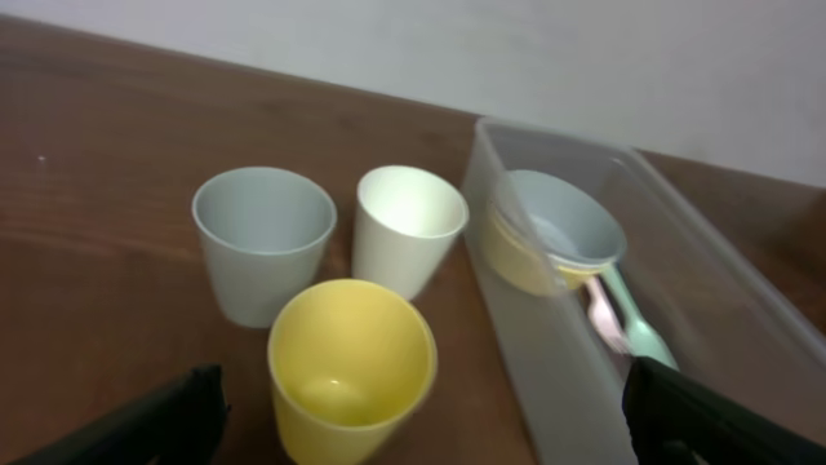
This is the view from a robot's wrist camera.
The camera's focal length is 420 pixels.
Input: If you guide a person sharing the camera's view toward the container at pixel (746, 348) by clock directions, with 12 straight ahead, is it closer to 3 o'clock or 9 o'clock?
Output: 3 o'clock
Input: Suppose the picture is shown in a mirror. Does the container at pixel (746, 348) then appear on the right?
Output: no
